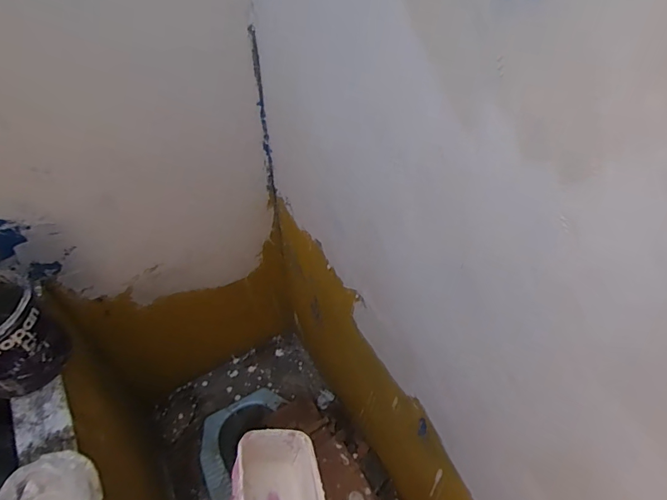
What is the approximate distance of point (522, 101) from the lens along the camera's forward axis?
0.425 m

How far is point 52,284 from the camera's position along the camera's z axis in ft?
3.419

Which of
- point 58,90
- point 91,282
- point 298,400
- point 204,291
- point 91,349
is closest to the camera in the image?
point 58,90

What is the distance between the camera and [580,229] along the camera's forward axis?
0.423 meters

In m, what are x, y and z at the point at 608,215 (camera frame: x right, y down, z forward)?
(0.254, -0.031, 0.395)

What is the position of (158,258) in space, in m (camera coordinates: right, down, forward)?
(-0.485, 0.025, 1.201)

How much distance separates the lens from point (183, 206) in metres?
1.241

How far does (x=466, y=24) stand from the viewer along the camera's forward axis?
0.462 metres

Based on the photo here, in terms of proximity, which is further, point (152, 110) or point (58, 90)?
point (152, 110)

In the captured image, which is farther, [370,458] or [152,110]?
[370,458]

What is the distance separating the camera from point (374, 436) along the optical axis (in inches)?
54.11

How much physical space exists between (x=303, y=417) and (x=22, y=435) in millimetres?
872

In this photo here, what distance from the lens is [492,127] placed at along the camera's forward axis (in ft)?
1.550

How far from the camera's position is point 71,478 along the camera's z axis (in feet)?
2.274

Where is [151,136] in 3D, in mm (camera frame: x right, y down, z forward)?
(-474, -294, 1141)

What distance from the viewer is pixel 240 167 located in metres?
1.330

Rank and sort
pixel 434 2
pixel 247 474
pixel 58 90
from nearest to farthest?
pixel 434 2 < pixel 247 474 < pixel 58 90

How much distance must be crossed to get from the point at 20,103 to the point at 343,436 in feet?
4.175

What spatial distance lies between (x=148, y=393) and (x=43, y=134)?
900 millimetres

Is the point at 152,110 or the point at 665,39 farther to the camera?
the point at 152,110

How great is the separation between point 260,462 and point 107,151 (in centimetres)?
81.5

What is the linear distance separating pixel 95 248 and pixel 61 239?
0.081m

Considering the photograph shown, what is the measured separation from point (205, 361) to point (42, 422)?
76.2 centimetres
